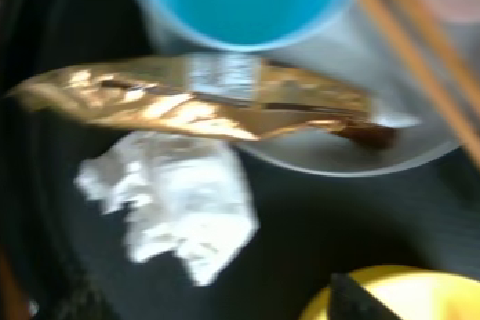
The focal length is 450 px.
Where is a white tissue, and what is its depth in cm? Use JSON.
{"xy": [171, 174], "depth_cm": 20.7}
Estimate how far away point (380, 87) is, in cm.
22.6
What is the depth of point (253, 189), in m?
0.233
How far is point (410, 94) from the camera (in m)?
0.225
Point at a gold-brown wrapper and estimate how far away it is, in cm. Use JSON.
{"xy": [231, 97], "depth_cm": 19.1}
